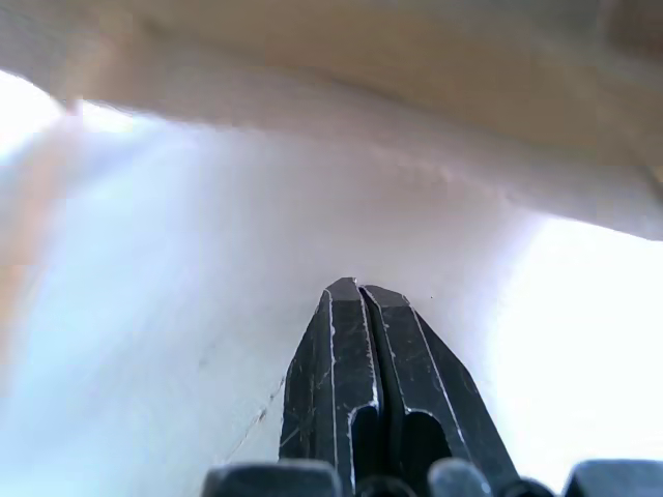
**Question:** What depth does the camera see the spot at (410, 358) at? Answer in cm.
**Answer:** In camera coordinates, the spot at (410, 358) has a depth of 7cm.

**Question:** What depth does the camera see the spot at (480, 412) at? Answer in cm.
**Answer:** In camera coordinates, the spot at (480, 412) has a depth of 6cm.

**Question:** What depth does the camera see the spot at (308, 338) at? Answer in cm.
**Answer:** In camera coordinates, the spot at (308, 338) has a depth of 7cm.

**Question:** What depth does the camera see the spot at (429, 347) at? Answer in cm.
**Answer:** In camera coordinates, the spot at (429, 347) has a depth of 7cm.

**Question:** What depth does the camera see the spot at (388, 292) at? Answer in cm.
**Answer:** In camera coordinates, the spot at (388, 292) has a depth of 8cm.

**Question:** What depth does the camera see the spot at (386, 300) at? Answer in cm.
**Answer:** In camera coordinates, the spot at (386, 300) has a depth of 8cm.

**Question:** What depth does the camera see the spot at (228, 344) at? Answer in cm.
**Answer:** In this image, the depth of the spot at (228, 344) is roughly 10cm.

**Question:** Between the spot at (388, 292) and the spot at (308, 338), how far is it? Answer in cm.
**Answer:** distance from the spot at (308, 338) to the spot at (388, 292) is roughly 2cm

